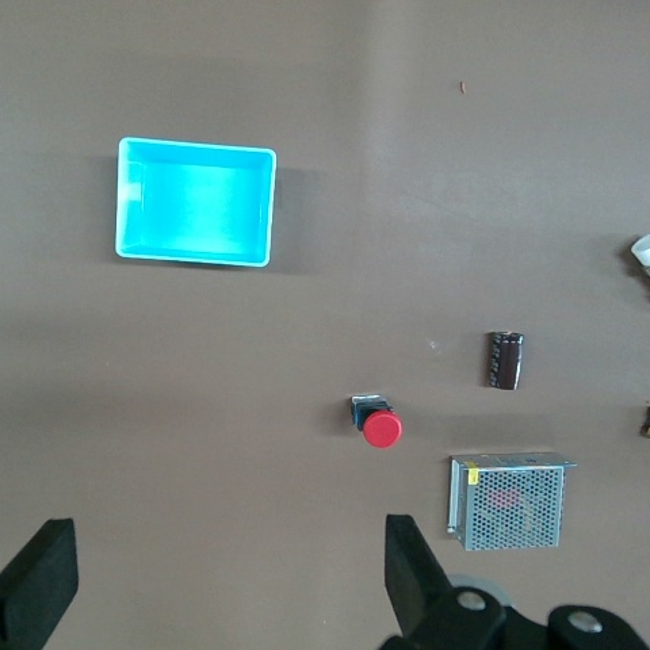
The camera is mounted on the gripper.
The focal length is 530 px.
[request] Give the distance from the end effector fingertips to the red button at [381, 429].
1. 14.8 inches
2. 3.2 inches
3. 6.9 inches
4. 31.9 inches
[reply] 1. 14.8 inches
